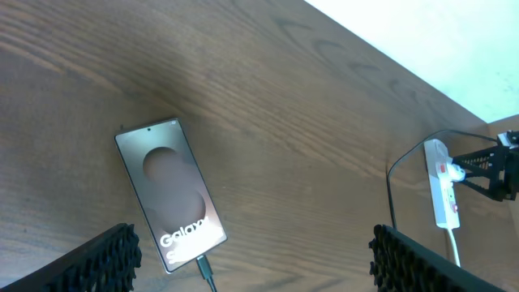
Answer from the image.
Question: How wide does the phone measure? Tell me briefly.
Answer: The phone is approximately 2.9 in in width.

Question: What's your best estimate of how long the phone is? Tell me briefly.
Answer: The estimate for the length of the phone is 6.2 in.

